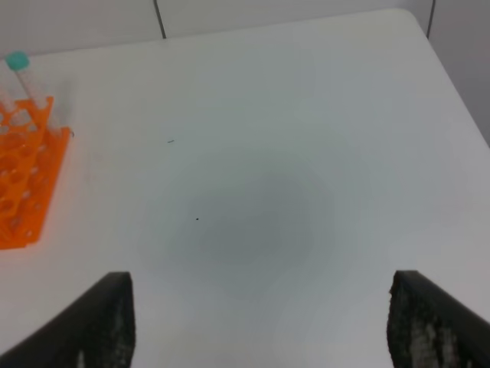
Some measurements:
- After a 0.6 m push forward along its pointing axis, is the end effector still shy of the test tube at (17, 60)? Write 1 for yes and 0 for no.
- 0
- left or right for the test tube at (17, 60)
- Left
